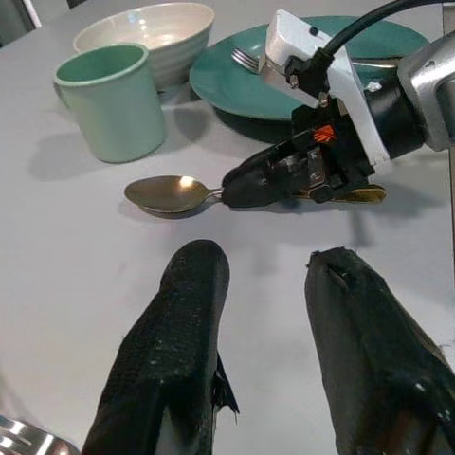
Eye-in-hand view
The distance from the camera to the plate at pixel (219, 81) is 403 mm.
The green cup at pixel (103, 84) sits 296 mm from the camera.
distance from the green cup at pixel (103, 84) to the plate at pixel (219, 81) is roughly 144 mm
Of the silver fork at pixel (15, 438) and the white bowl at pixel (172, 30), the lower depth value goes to the silver fork.
